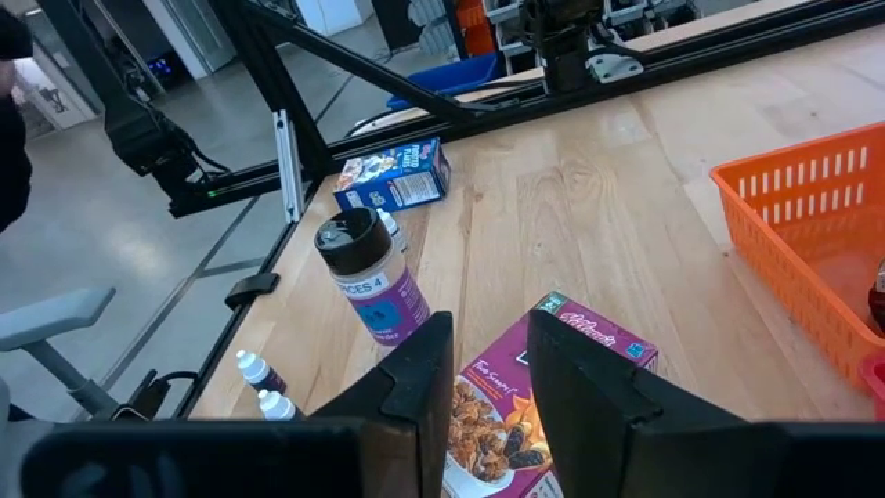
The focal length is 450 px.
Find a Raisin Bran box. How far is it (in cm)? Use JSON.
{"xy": [394, 179], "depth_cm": 48.1}
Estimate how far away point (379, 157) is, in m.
0.53
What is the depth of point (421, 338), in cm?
8.7
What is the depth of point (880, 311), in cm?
22.3
